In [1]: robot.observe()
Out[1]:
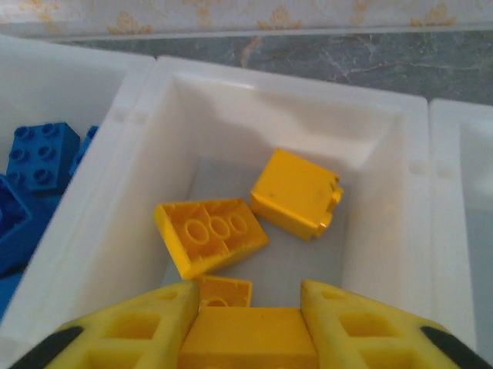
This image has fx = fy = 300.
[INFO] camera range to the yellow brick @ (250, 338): 7.0 centimeters.
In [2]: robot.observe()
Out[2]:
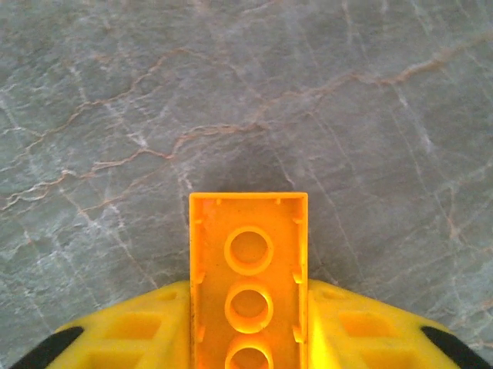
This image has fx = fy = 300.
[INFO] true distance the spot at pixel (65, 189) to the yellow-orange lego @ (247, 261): 6.1 centimeters.
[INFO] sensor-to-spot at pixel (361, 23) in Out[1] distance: 27.9 centimeters.
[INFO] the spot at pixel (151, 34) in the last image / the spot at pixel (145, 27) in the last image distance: 0.3 centimeters.
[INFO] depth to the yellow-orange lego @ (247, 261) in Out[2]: 8.9 centimeters.
